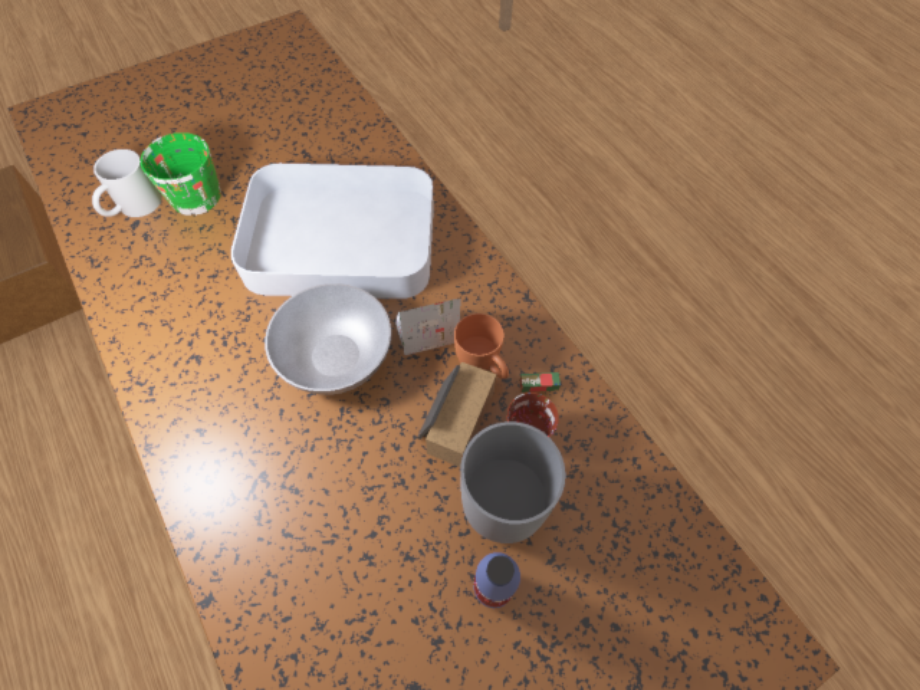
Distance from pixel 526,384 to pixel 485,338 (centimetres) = 10.3
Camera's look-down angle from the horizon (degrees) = 60
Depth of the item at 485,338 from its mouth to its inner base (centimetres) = 5.6
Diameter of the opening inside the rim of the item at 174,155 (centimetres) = 10.5
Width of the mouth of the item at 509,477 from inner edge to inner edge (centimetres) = 11.5
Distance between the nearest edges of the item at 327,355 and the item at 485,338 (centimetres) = 9.1
